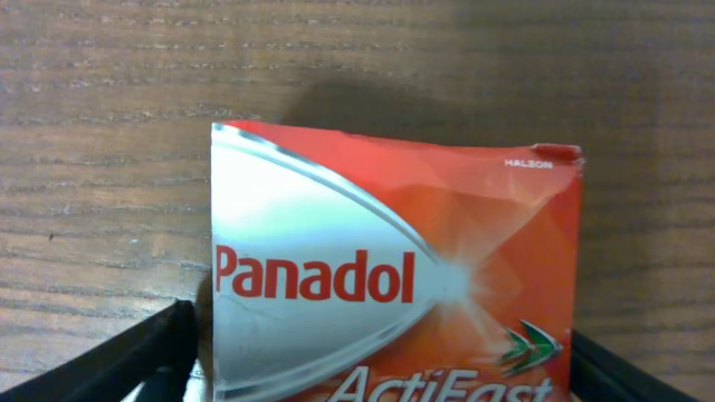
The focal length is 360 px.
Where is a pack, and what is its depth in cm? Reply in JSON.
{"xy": [396, 243], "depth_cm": 6.4}
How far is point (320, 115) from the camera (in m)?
0.099
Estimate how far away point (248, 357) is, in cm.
6.2
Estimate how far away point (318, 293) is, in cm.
6.3
